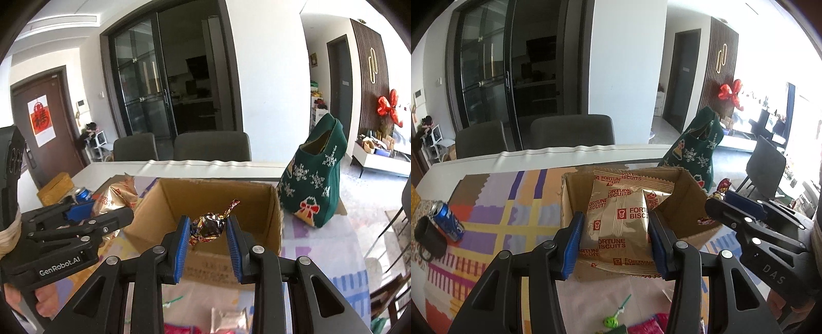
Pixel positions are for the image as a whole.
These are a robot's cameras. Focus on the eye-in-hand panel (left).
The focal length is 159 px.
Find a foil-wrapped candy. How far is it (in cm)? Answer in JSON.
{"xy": [209, 226], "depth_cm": 11.6}
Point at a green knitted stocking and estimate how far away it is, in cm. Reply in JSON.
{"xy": [315, 185], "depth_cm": 28.3}
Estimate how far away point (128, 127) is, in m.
1.78
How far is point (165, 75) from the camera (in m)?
1.31
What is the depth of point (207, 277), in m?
0.22
